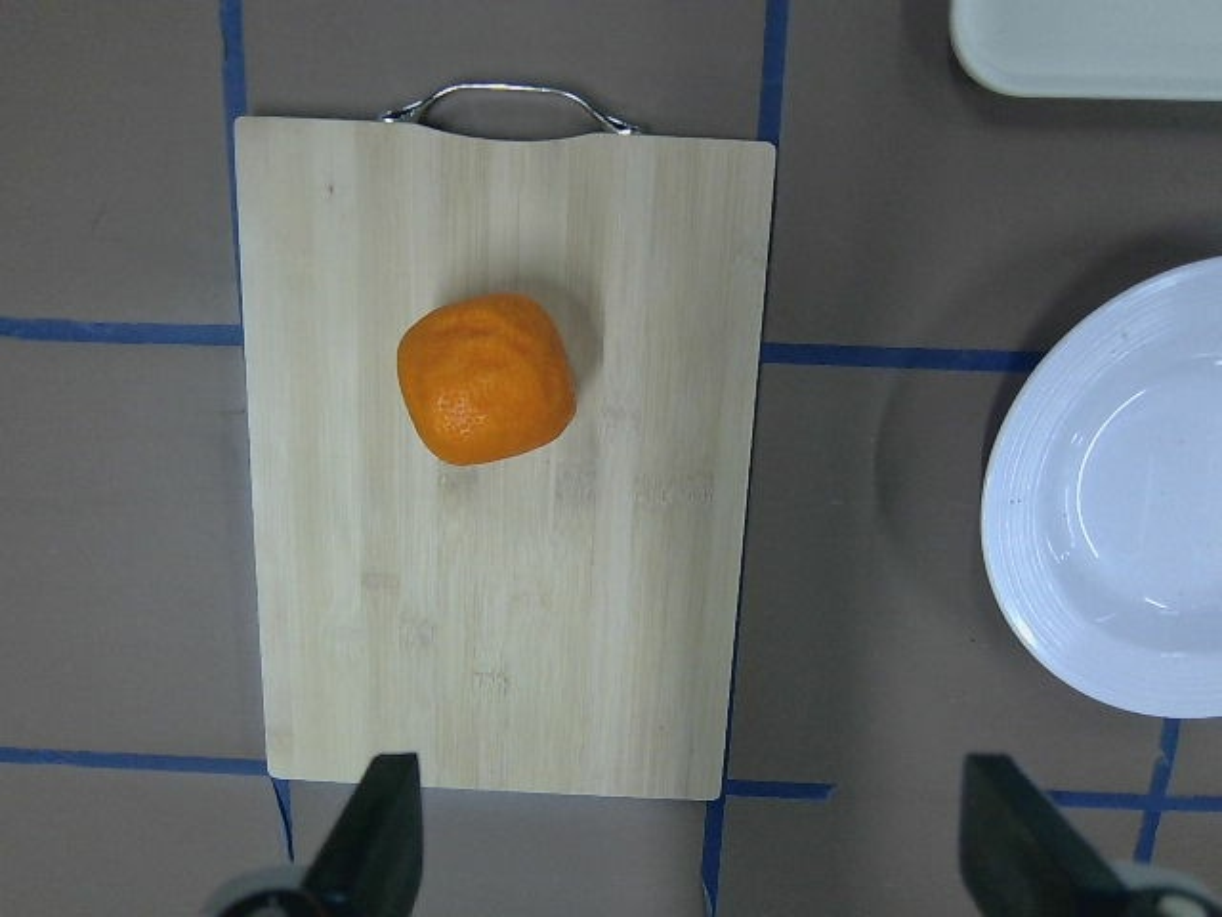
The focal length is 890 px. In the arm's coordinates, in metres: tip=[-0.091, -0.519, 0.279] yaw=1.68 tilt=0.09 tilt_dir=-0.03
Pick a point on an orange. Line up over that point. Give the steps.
Orange: pixel (487, 377)
Spot straight below the gripper: (652, 464)
Offset right in the image ≈ -0.067 m
Offset up in the image ≈ 0.052 m
Image right, in the arm's axes = (cos(yaw), sin(yaw)) = (cos(1.68), sin(1.68)) = (-0.109, 0.994)
Image up, in the arm's axes = (-sin(yaw), cos(yaw)) = (-0.994, -0.109)
Move = offset right × image right + offset up × image up = -0.067 × (-0.109, 0.994) + 0.052 × (-0.994, -0.109) = (-0.044, -0.072) m
Goal = tip + move = (-0.091, -0.519) + (-0.044, -0.072) = (-0.135, -0.591) m
Distance to move = √((-0.044)² + (-0.072)²) = 0.084 m
Lined up already (within 0.02 m)? 0.084 ≥ 0.02, so no
